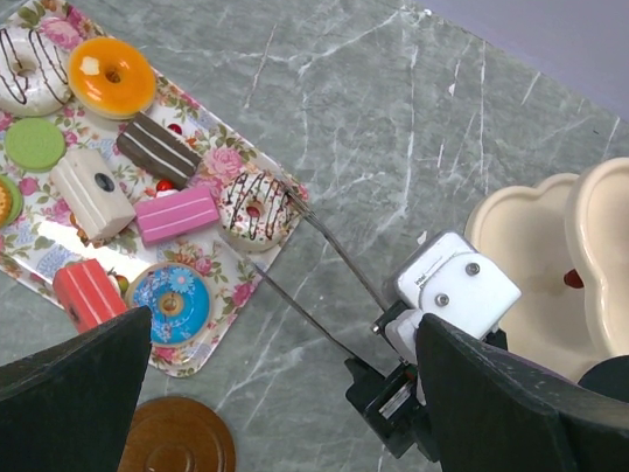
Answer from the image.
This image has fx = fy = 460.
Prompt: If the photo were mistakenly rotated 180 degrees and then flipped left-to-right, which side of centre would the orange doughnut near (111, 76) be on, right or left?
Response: Left.

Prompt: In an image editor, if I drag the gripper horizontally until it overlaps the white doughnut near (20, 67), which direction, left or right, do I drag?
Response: Left.

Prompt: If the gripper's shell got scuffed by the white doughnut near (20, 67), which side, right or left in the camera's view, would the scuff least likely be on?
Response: Right.

